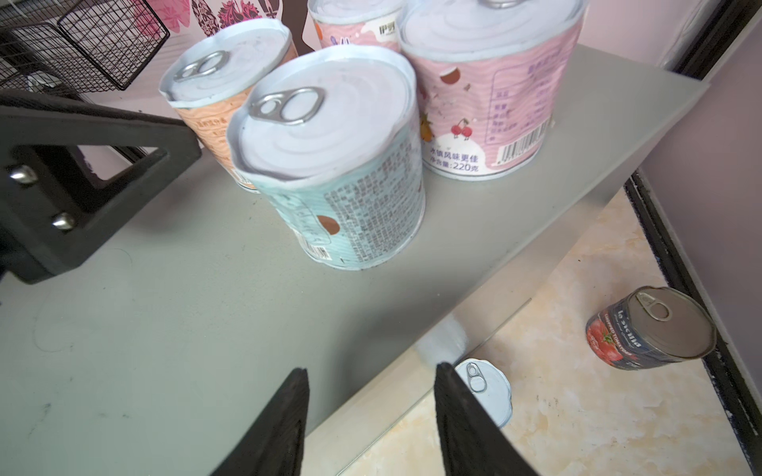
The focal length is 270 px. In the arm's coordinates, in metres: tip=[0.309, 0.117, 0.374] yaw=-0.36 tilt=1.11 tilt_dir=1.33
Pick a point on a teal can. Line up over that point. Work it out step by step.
Teal can: at (330, 165)
Spot straight below the gripper: (374, 382)
Error right in the image ≈ 0.000 m
Error up in the image ≈ 0.049 m
Image right, in the arm's axes = (cos(yaw), sin(yaw)) = (cos(-0.36), sin(-0.36)) = (0.936, -0.352)
Image up, in the arm's axes = (-sin(yaw), cos(yaw)) = (0.352, 0.936)
Move = error right × image right + error up × image up = 0.000 × (0.936, -0.352) + 0.049 × (0.352, 0.936) = (0.017, 0.046) m
New position = tip + move = (0.309, 0.117) + (0.017, 0.046) = (0.326, 0.163) m
Distance to move = √(0.017² + 0.046²) = 0.049 m
Lined up before the move (within 0.02 m)? 0.049 ≥ 0.02, so no
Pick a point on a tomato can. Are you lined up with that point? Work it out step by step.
Tomato can: at (647, 329)
Spot straight below the gripper: (374, 382)
Error right in the image ≈ 0.257 m
Error up in the image ≈ 0.068 m
Image right, in the arm's axes = (cos(yaw), sin(yaw)) = (cos(-0.36), sin(-0.36)) = (0.936, -0.352)
Image up, in the arm's axes = (-sin(yaw), cos(yaw)) = (0.352, 0.936)
Move = error right × image right + error up × image up = 0.257 × (0.936, -0.352) + 0.068 × (0.352, 0.936) = (0.264, -0.027) m
New position = tip + move = (0.309, 0.117) + (0.264, -0.027) = (0.573, 0.090) m
Distance to move = √(0.264² + (-0.027)²) = 0.265 m
Lined up (within 0.02 m)? 0.265 ≥ 0.02, so no
